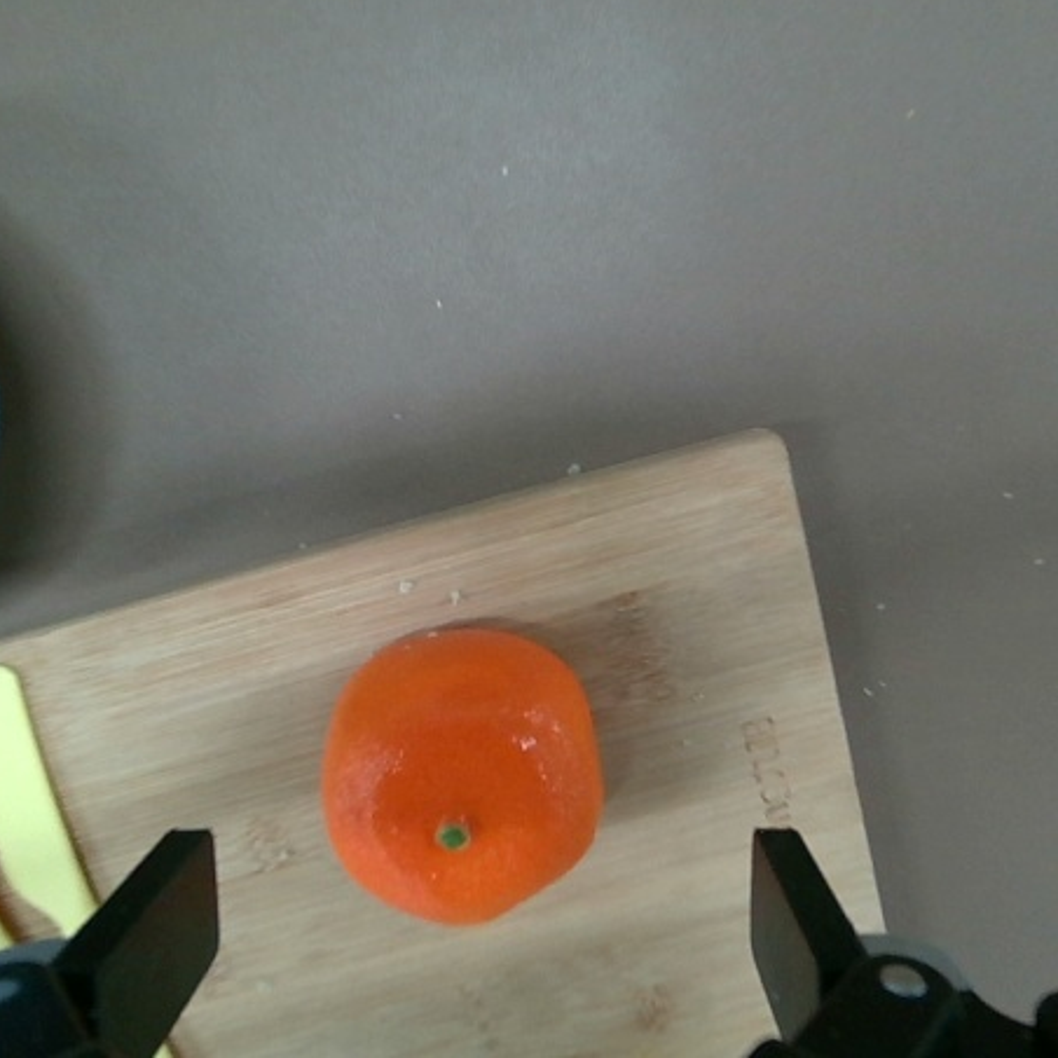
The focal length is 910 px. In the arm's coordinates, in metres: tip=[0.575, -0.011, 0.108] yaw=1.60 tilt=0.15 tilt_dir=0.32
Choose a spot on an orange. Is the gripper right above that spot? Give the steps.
Orange: pixel (459, 754)
Spot straight below the gripper: (490, 716)
Error right in the picture ≈ -0.007 m
Error up in the picture ≈ -0.007 m
Picture right, in the arm's axes = (cos(yaw), sin(yaw)) = (cos(1.60), sin(1.60)) = (-0.029, 1.000)
Picture up, in the arm's axes = (-sin(yaw), cos(yaw)) = (-1.000, -0.029)
Move = error right · picture right + error up · picture up = -0.007 · (-0.029, 1.000) + (-0.007) · (-1.000, -0.029) = (0.007, -0.007) m
New position = tip + move = (0.575, -0.011) + (0.007, -0.007) = (0.582, -0.018) m
Length of the move = √(0.007² + (-0.007)²) = 0.010 m
Lined up (within 0.02 m)? 0.010 < 0.02, so yes
